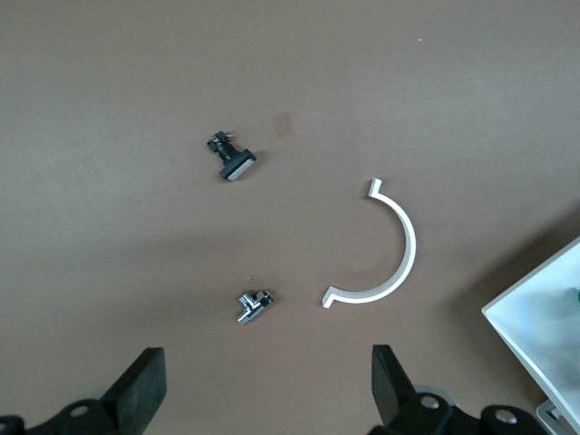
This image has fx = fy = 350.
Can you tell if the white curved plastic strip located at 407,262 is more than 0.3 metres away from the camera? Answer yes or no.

Yes

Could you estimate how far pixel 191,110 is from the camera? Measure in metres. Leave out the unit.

0.485

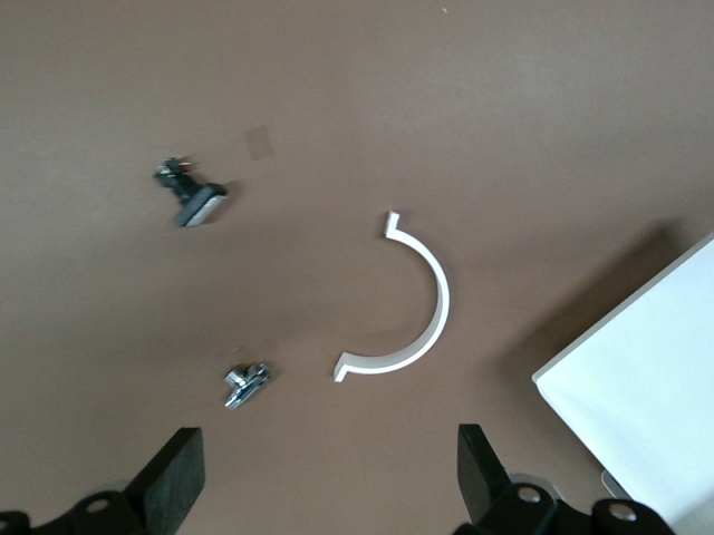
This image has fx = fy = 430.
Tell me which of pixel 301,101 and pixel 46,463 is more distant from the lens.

pixel 46,463

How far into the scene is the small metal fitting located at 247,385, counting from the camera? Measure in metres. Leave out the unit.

0.477

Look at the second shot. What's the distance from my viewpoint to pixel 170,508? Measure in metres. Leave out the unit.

0.124

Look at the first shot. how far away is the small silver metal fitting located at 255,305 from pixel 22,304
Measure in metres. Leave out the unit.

0.361

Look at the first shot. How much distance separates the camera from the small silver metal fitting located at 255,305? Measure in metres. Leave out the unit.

0.504

